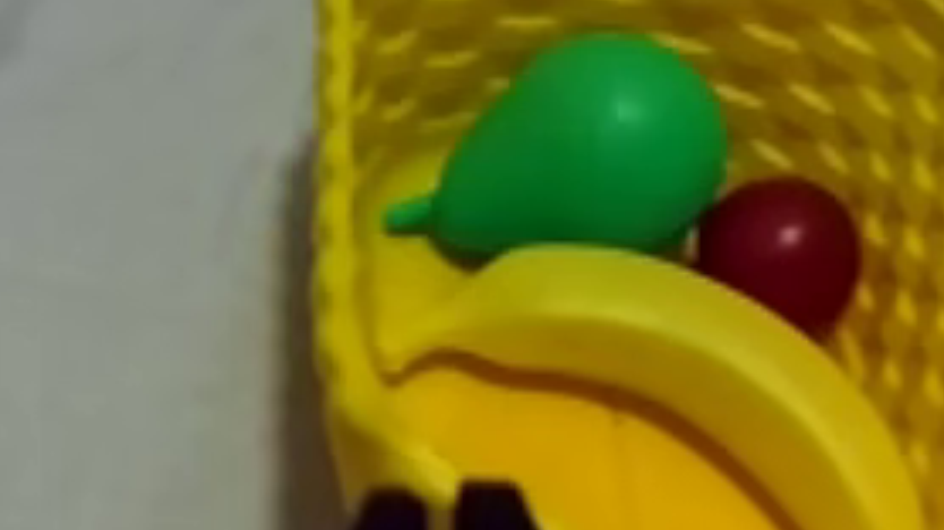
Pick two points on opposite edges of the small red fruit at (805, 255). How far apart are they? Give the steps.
Physical size ≈ 4.4 cm
Edges: (717, 204), (858, 286)
Apparent size = √((858 − 717)² + (286 − 204)²) = 163 px
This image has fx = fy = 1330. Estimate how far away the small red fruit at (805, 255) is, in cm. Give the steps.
Depth = focal length × physical size ÷ apparent size = 1330 × 4.4 ÷ 163 = 35.9 cm
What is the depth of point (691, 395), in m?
0.322
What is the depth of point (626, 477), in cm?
32.1
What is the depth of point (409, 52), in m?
0.343
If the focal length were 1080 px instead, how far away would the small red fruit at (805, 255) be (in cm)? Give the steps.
Depth = focal length × physical size ÷ apparent size = 1080 × 4.4 ÷ 163 = 29.2 cm
